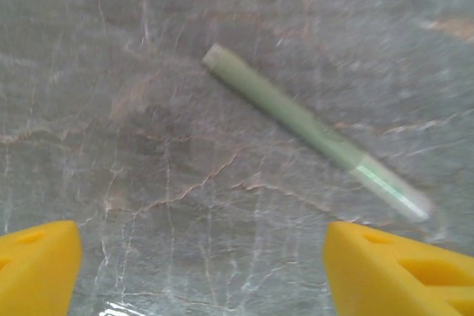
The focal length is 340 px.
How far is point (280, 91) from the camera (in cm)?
15.4
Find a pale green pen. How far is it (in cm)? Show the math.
Position in the image: (314, 132)
Endpoints: (207, 52), (429, 217)
Size in pixels = √((429 − 207)² + (217 − 52)²) = 277 px
True size ≈ 13.0 cm
Depth = focal length × true size / size in pixels = 340 × 13.0 / 277 = 16.0 cm
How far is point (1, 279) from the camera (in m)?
0.06
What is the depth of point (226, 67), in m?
0.15
